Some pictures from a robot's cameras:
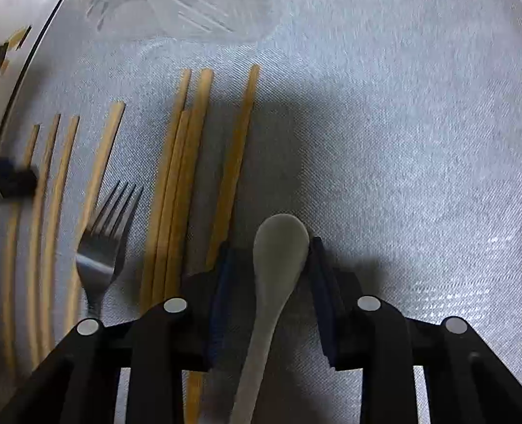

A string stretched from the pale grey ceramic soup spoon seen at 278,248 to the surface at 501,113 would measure 128 mm.
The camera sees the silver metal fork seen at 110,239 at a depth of 132 mm.
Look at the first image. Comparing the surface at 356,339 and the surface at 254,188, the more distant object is the surface at 254,188.
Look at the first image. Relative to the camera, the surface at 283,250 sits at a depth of 112 mm.
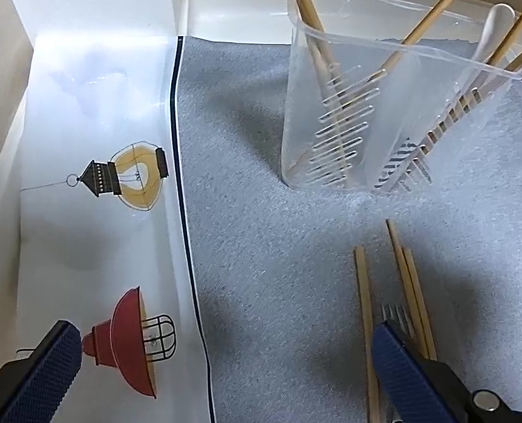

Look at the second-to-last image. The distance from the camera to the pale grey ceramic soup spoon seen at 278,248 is 112 mm.
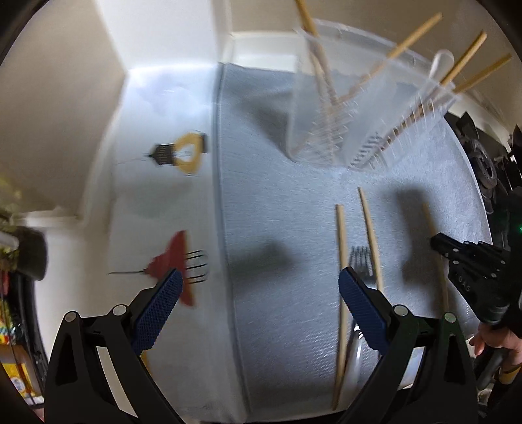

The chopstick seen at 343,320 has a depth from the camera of 166 mm.
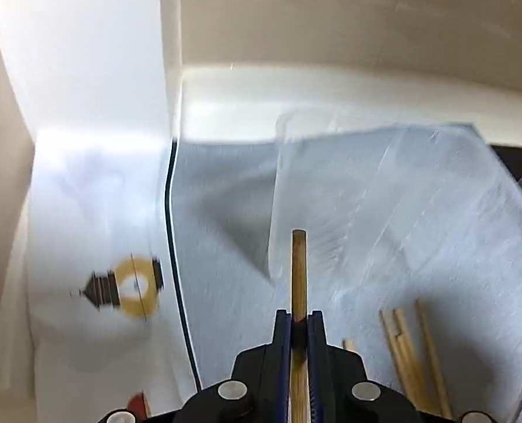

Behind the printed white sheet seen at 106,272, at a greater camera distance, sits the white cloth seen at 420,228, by 66 mm.
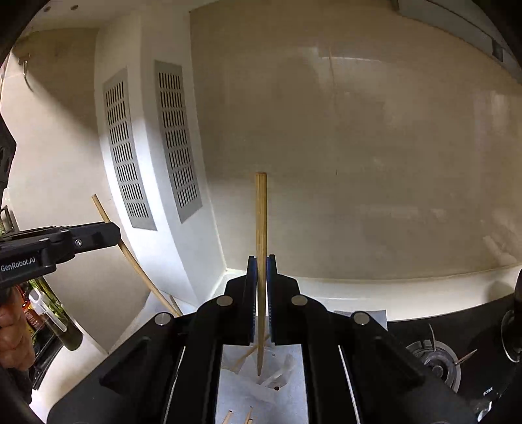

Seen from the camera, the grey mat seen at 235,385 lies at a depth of 216 mm.
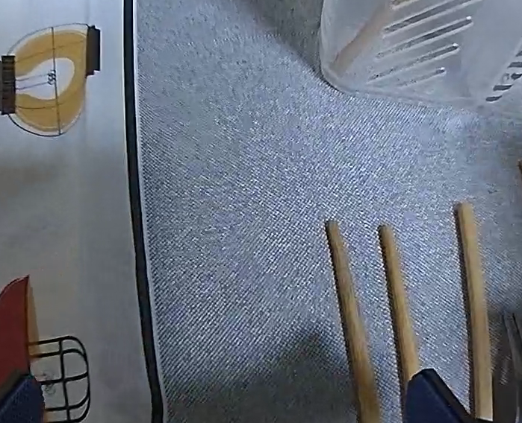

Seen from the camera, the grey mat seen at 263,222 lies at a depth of 168 mm.
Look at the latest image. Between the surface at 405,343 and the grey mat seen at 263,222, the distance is 68 mm.
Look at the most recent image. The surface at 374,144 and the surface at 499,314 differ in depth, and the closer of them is the surface at 499,314.
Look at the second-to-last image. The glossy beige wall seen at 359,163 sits 316 mm from the camera.
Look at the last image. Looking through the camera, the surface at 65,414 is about 133 mm away.
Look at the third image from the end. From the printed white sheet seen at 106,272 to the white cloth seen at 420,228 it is 313 mm.
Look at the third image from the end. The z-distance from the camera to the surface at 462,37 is 416 mm.
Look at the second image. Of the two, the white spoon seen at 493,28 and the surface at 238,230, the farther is the surface at 238,230.
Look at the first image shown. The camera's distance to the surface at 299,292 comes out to 118 mm.
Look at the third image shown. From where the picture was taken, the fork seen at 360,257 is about 188 mm away.
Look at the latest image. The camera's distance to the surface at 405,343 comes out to 153 mm.
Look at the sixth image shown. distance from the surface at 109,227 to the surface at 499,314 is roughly 153 mm
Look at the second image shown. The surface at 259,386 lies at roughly 224 mm from the camera.
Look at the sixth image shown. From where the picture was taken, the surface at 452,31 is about 152 mm away.
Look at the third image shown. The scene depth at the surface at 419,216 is 200 mm.
